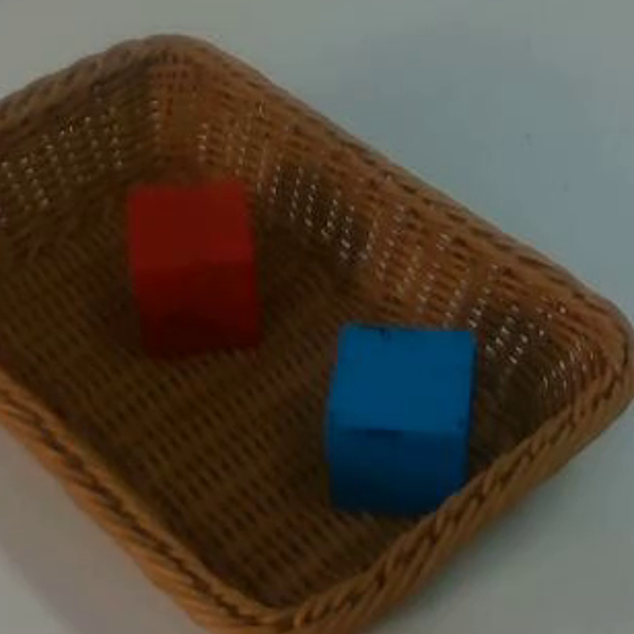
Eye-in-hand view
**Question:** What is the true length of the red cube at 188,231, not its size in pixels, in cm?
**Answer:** About 7 centimeters.

